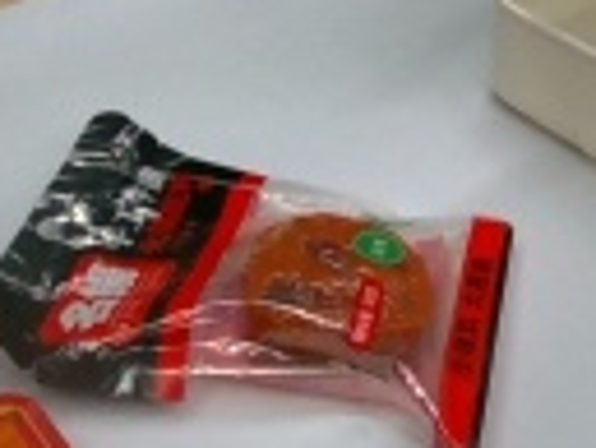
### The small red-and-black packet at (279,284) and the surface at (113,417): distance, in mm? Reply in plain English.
The small red-and-black packet at (279,284) and the surface at (113,417) sit about 62 mm from each other.

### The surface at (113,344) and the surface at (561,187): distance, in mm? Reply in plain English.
The surface at (113,344) and the surface at (561,187) sit about 186 mm from each other.

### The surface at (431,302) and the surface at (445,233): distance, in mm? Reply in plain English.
The surface at (431,302) and the surface at (445,233) sit about 40 mm from each other.

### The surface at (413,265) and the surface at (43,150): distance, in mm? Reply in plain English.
The surface at (413,265) and the surface at (43,150) sit about 152 mm from each other.

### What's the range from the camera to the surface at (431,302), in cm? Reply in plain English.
The surface at (431,302) lies at roughly 30.7 cm from the camera.

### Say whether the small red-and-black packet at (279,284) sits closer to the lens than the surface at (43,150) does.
yes

